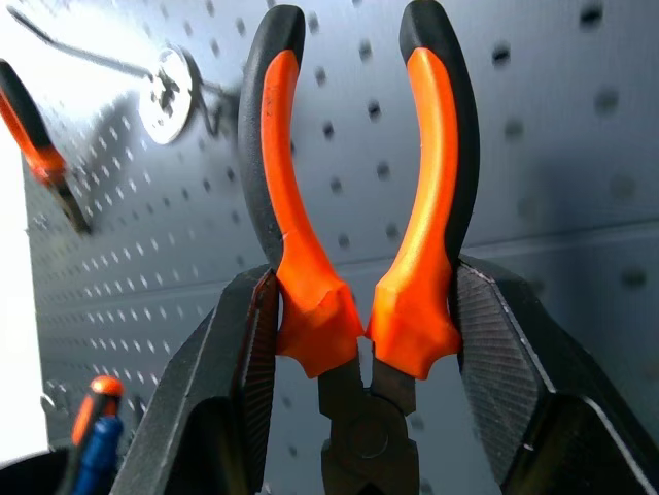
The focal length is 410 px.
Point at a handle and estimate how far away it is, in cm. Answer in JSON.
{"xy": [321, 327], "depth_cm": 8.3}
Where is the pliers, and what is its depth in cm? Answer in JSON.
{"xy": [369, 454], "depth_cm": 8.1}
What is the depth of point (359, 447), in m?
0.082
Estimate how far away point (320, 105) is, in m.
0.171
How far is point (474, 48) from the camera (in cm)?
13.1
